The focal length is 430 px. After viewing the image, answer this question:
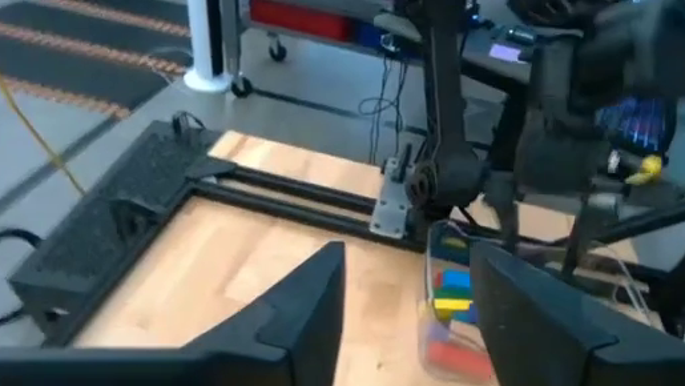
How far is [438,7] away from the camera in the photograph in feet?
1.786

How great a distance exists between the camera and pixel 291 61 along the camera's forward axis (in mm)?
2987

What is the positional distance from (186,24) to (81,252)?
2751mm

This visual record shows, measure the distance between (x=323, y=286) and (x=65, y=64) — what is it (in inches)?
122.71

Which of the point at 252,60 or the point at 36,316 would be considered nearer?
the point at 36,316

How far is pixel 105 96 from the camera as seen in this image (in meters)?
2.414

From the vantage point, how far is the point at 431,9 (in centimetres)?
54.4

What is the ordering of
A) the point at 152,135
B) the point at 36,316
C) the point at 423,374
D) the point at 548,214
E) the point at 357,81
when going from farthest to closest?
1. the point at 357,81
2. the point at 152,135
3. the point at 36,316
4. the point at 548,214
5. the point at 423,374

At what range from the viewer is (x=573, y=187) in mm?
349

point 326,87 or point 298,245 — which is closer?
point 298,245

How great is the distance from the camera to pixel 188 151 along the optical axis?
1.217 meters

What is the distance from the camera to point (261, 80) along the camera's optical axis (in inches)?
108.01

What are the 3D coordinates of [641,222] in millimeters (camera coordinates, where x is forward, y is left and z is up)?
(535, -389, -39)

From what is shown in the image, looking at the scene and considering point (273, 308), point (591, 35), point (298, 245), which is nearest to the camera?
point (273, 308)

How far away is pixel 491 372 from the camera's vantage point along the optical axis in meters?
0.502

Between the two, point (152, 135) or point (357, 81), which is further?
point (357, 81)

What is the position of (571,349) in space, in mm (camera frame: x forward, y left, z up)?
(61, -34, -23)

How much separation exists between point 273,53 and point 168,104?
2.934 ft

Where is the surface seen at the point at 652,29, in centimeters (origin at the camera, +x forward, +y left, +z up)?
(27.1, -20.5, 10.8)

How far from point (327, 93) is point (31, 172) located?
1574 millimetres

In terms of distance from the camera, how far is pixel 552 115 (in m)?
0.339

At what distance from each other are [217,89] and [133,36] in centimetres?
93.7

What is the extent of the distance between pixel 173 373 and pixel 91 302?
57.0 centimetres
